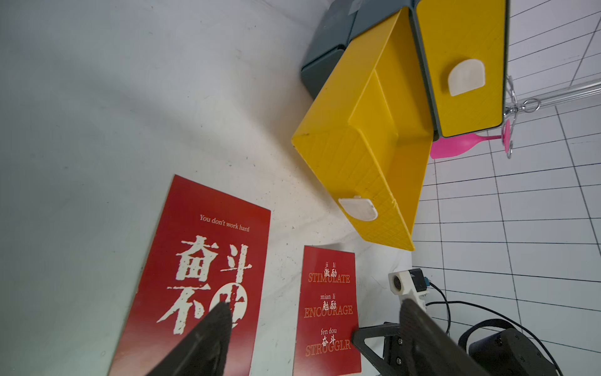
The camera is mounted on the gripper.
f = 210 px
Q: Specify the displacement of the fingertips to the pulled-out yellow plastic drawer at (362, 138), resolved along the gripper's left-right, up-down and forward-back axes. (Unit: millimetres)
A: right: 37 mm, up: 50 mm and forward: 84 mm
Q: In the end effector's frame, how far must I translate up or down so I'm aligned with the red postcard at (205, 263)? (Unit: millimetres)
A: down: 36 mm
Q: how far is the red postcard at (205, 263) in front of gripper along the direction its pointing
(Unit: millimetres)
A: 61 mm
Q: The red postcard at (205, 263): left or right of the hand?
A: left
